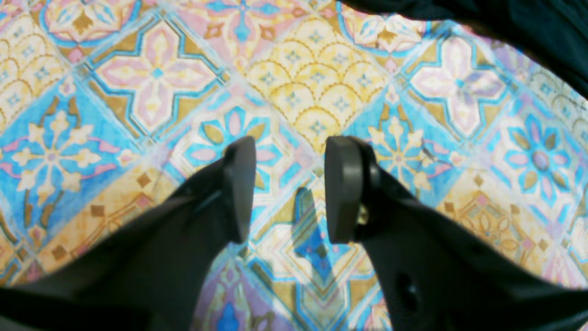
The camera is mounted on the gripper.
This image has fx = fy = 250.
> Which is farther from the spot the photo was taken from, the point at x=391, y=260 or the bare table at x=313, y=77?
bare table at x=313, y=77
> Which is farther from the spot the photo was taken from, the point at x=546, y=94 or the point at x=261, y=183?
point at x=546, y=94
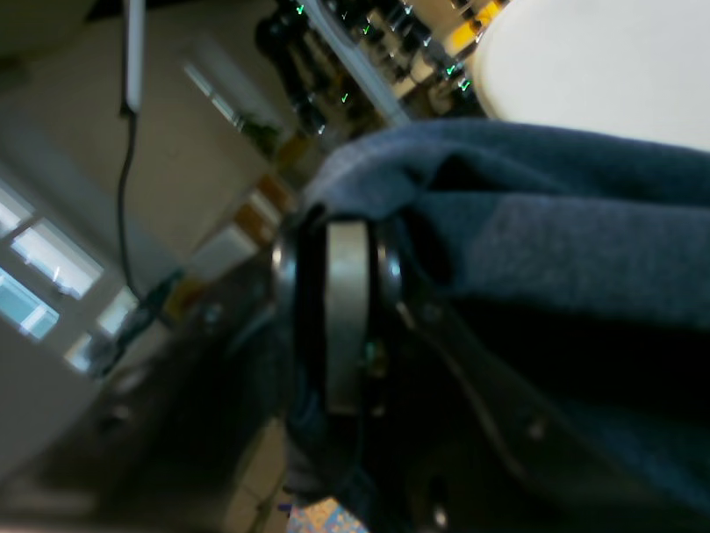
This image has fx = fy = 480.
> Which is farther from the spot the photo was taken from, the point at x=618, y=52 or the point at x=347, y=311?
point at x=618, y=52
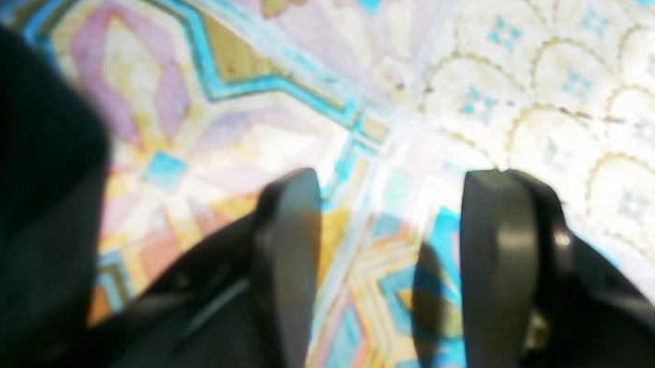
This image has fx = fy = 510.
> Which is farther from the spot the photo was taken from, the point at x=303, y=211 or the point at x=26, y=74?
point at x=26, y=74
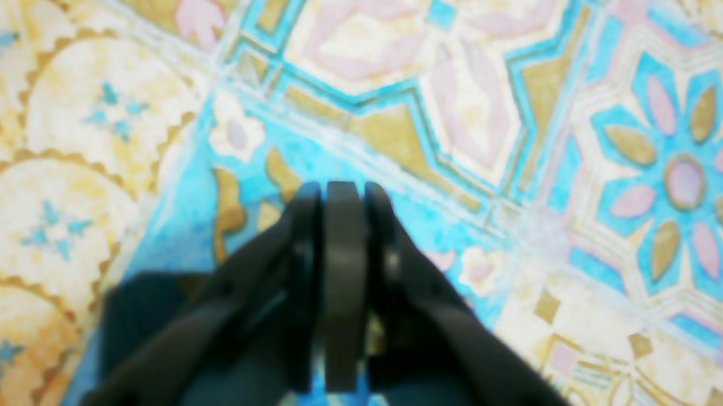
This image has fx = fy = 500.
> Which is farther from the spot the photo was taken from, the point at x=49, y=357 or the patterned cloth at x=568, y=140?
patterned cloth at x=568, y=140
